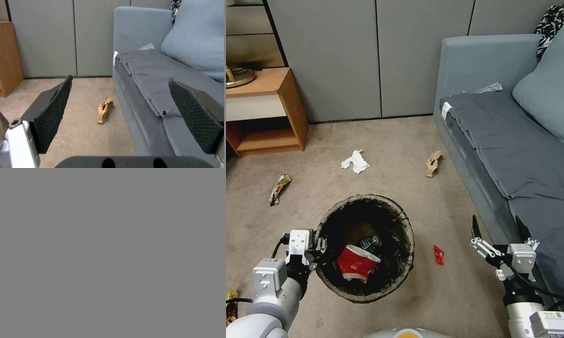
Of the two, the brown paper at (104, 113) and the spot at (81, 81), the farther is the spot at (81, 81).
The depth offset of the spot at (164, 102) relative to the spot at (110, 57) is -914 mm.
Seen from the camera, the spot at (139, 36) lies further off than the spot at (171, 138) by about 789 mm.
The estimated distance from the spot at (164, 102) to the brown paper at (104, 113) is 448 mm.
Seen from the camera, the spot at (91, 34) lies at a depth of 1161 mm.
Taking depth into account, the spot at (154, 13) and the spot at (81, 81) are 863 mm apart.
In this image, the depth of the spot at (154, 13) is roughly 1025 mm.
